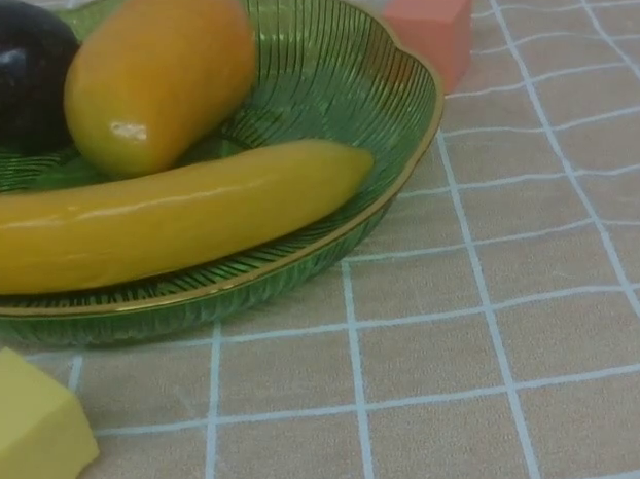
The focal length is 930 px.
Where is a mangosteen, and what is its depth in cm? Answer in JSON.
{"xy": [13, 45], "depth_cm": 37.7}
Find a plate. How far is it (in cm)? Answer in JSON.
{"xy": [348, 88], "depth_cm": 42.4}
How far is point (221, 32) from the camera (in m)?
0.39
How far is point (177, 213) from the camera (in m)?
0.33
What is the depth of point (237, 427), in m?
0.30
